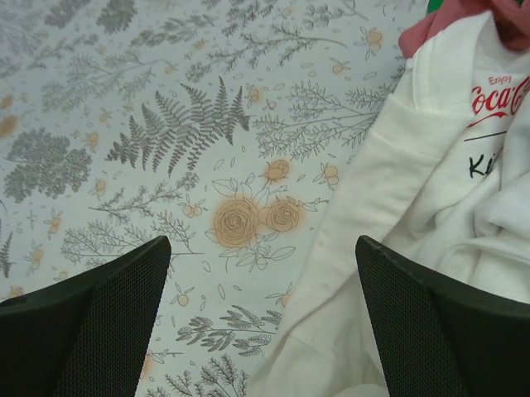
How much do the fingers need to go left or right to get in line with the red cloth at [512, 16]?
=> 15.8 cm right
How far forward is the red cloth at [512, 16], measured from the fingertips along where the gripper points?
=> 14.2 cm
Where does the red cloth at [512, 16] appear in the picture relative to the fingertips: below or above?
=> above
